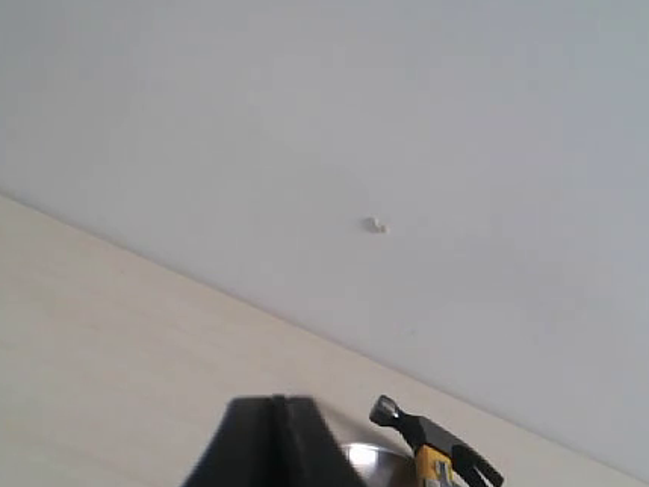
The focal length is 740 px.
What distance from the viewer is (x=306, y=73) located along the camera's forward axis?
1.940ft

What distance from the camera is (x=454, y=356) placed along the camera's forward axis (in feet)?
2.36

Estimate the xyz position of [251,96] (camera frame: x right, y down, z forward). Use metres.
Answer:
(-0.059, -0.119, 0.600)

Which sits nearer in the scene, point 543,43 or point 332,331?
point 543,43

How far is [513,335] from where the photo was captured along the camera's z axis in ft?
2.32

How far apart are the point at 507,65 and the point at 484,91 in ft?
0.08

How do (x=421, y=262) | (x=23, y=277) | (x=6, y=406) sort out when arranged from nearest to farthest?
(x=6, y=406), (x=23, y=277), (x=421, y=262)

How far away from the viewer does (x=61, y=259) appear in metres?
0.60

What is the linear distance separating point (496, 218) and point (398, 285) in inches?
4.10

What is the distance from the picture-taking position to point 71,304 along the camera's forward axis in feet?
1.81

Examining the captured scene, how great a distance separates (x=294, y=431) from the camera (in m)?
0.10

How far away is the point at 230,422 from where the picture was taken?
103 millimetres

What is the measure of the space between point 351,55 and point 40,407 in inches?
13.58

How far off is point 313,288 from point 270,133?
154mm

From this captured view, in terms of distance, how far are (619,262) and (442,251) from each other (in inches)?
5.95

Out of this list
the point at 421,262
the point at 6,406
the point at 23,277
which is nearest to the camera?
the point at 6,406

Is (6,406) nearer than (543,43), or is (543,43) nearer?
(6,406)

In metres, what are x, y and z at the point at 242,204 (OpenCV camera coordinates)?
(-0.071, -0.034, 0.646)

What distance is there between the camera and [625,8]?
57.2cm

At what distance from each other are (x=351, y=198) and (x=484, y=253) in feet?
0.42

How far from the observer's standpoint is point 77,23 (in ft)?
1.88

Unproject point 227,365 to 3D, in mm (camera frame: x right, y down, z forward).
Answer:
(-77, 96, 583)

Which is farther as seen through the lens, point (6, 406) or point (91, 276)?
point (91, 276)
